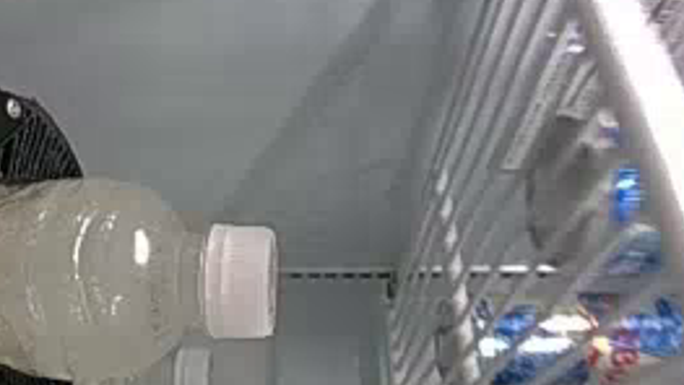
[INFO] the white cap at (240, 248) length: 0.029 m
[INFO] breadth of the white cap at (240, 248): 0.018 m
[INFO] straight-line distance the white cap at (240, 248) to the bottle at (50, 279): 0.047 m
